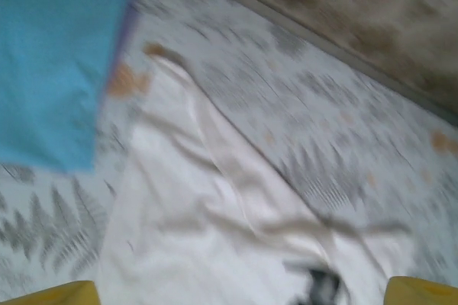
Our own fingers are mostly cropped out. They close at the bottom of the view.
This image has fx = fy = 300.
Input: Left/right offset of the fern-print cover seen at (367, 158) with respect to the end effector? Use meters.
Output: 0.189 meters to the right.
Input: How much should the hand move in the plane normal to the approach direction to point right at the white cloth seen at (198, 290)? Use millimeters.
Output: It's 44 millimeters to the left and 179 millimeters down.
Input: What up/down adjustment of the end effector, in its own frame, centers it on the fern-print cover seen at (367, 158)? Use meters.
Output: The gripper should go 0.083 meters down.
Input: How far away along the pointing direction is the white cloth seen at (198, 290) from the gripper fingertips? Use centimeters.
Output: That'd be 17.6 centimeters.
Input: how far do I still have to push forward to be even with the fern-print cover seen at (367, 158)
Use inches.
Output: Something like 13.2 inches.
